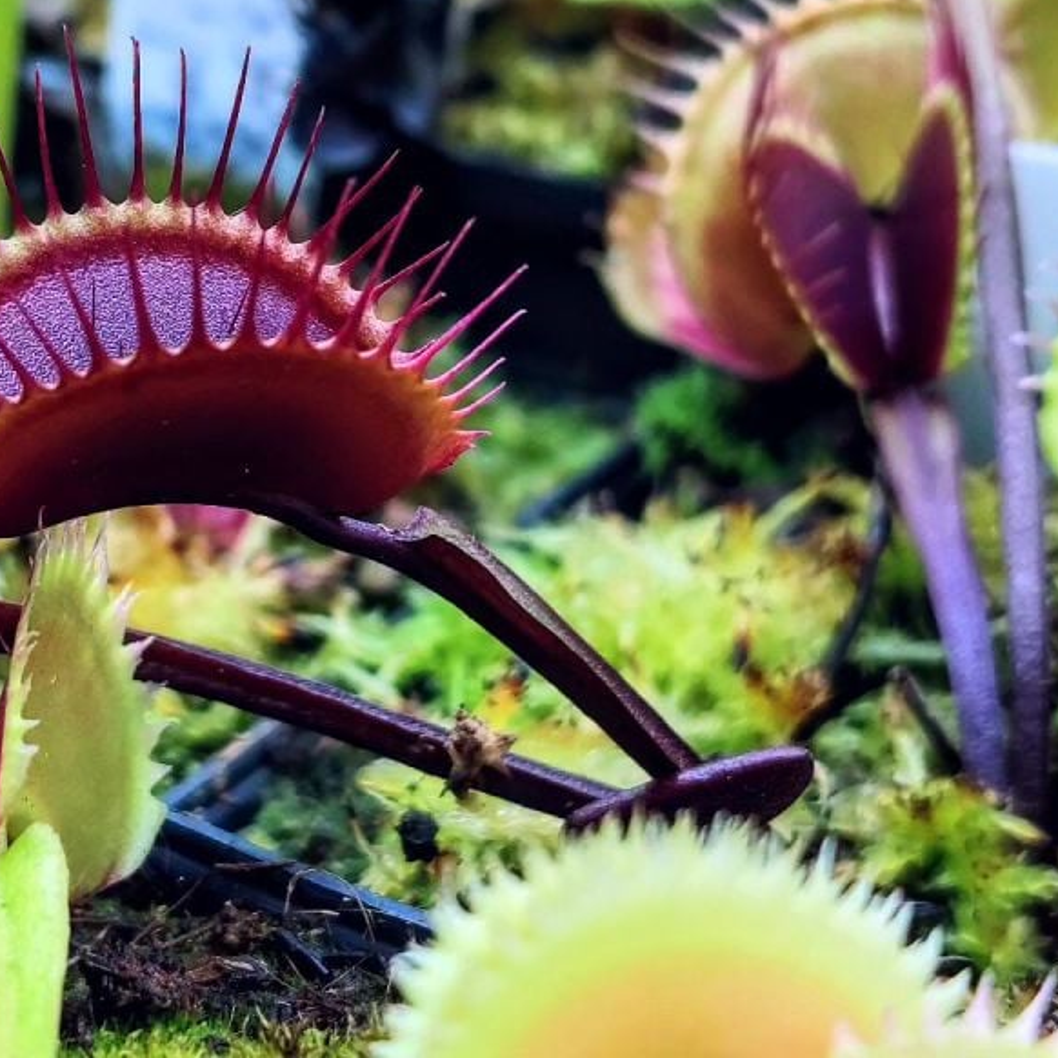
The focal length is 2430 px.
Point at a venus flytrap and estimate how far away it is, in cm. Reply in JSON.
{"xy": [891, 329], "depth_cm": 14.5}
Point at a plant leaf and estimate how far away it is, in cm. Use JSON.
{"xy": [82, 715], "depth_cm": 11.8}
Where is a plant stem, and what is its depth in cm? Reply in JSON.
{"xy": [1002, 320], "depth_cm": 15.0}
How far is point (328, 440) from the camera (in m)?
0.12
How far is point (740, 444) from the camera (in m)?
0.19
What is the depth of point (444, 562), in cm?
12.0
